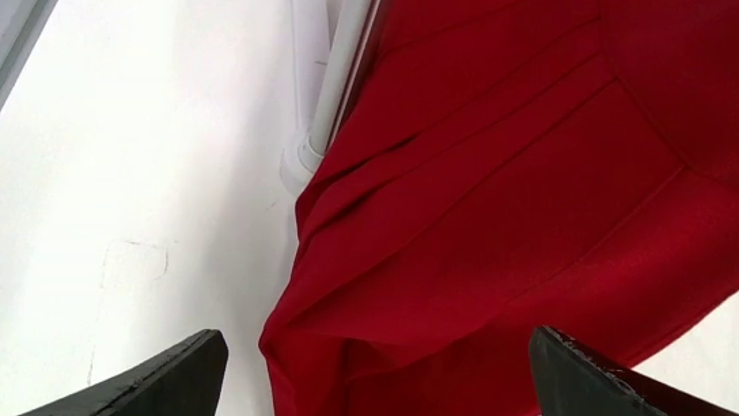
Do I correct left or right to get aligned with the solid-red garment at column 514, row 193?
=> right
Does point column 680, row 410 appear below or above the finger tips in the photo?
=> below
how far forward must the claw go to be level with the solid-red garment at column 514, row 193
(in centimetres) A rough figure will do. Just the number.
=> 5
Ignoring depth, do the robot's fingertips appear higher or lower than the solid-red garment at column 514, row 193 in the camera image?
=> lower
